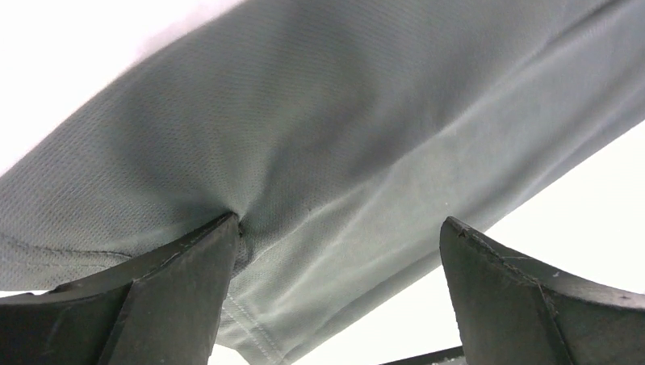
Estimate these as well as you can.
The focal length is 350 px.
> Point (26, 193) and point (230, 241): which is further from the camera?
Of the pair point (26, 193) and point (230, 241), the one farther out is point (230, 241).
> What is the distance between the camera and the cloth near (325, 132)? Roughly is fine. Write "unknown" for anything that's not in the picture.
Measured from the camera, the cloth near (325, 132) is 139 mm away.
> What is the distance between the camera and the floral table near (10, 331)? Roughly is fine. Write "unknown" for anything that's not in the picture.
unknown
